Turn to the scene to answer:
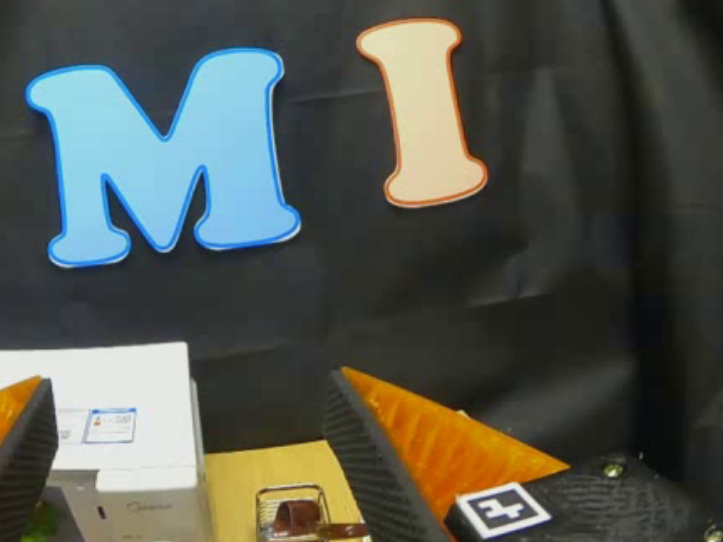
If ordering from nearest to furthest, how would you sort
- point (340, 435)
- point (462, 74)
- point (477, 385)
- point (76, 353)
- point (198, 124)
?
point (340, 435)
point (76, 353)
point (198, 124)
point (462, 74)
point (477, 385)

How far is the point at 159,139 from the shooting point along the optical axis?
62.1 centimetres

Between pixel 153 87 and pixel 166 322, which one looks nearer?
pixel 153 87

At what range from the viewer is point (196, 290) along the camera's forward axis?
0.691 meters

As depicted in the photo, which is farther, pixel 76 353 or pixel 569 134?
pixel 569 134

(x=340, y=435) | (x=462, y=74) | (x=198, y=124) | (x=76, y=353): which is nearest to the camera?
(x=340, y=435)

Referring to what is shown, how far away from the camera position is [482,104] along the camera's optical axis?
0.786m

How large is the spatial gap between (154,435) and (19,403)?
337mm

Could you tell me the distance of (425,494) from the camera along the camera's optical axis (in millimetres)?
100

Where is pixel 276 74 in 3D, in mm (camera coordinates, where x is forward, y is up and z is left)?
(658, 294, 104)

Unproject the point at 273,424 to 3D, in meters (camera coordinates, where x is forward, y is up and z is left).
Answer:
(0.771, -0.263, 0.114)

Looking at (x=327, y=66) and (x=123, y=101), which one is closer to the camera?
(x=123, y=101)

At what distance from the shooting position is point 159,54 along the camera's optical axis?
593 millimetres

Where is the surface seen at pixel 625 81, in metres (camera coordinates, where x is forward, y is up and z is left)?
(0.768, 0.309, -0.468)

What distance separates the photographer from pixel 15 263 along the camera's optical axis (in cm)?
59.5

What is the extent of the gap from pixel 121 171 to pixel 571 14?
2.521 feet

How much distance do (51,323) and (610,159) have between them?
2.944 feet

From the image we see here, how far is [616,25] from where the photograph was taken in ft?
2.419

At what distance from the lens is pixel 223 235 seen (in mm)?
685

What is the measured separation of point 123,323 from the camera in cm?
67.0

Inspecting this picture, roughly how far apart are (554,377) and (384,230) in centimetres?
43.5

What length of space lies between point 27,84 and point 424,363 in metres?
0.731

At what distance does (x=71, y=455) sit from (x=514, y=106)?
31.24 inches
